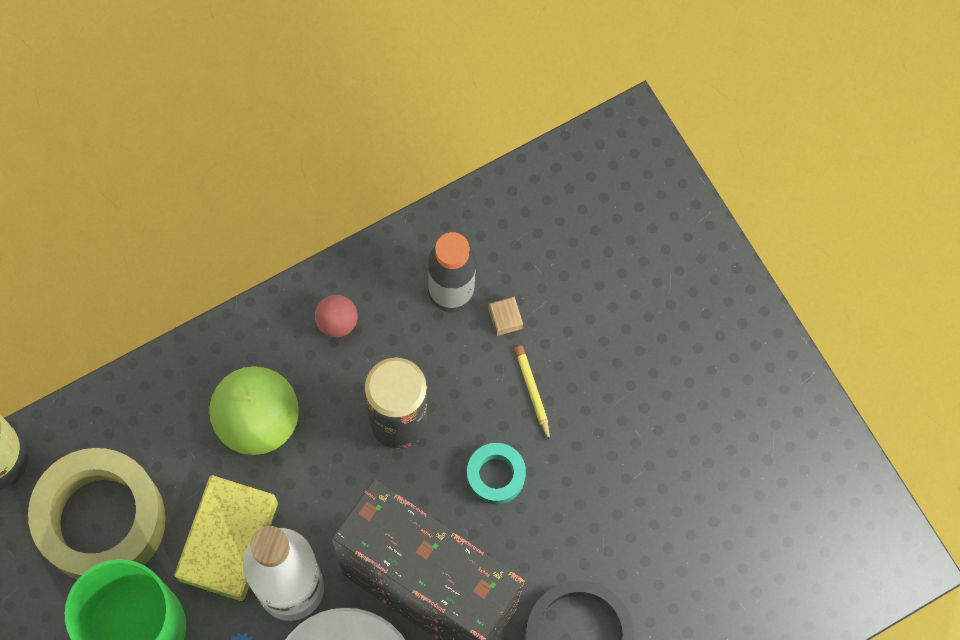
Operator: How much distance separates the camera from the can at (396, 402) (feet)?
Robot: Approximately 5.3 ft.
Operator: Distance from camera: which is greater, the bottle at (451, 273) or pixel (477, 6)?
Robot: Pixel (477, 6).
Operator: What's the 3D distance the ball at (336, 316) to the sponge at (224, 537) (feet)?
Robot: Approximately 0.7 ft.
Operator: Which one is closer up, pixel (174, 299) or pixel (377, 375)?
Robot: Pixel (377, 375).
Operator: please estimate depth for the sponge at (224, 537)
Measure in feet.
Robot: Approximately 5.5 ft.
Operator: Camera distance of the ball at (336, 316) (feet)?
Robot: Approximately 5.6 ft.
